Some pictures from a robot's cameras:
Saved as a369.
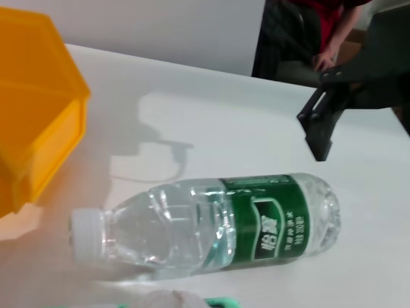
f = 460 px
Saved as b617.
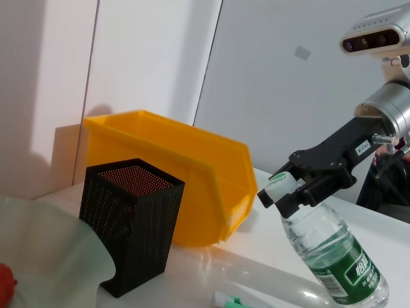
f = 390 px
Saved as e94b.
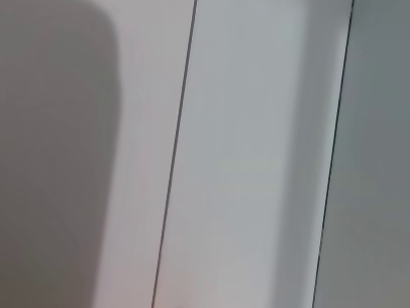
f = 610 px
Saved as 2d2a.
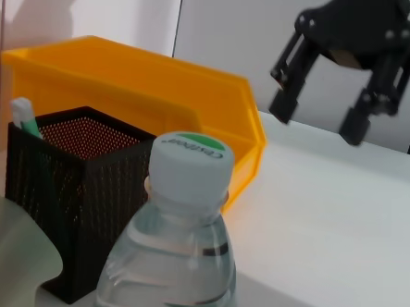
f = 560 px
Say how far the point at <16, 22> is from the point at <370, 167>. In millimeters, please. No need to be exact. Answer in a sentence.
They're about 460 mm apart.
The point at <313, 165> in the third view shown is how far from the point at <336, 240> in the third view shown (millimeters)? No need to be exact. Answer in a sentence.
It comes to 134 mm.
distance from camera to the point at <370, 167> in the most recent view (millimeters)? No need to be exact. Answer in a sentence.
Its depth is about 731 mm.
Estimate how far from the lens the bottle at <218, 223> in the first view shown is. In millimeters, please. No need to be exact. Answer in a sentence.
The camera is 282 mm from the bottle at <218, 223> in the first view shown.
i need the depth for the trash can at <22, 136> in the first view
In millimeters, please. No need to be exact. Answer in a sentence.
I'd estimate 388 mm.
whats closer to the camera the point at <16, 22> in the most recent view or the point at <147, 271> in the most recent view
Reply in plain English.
Going with the point at <147, 271> in the most recent view.
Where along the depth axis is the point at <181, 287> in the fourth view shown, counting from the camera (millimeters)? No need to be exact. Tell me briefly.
212 mm.
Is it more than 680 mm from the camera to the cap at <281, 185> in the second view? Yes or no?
No
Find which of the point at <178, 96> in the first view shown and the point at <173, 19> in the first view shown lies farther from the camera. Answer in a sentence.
It's the point at <173, 19> in the first view shown.
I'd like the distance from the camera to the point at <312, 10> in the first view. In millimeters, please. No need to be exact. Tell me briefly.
Roughly 1858 mm from the viewpoint.
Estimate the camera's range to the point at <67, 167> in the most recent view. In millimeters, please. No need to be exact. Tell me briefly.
About 356 mm.
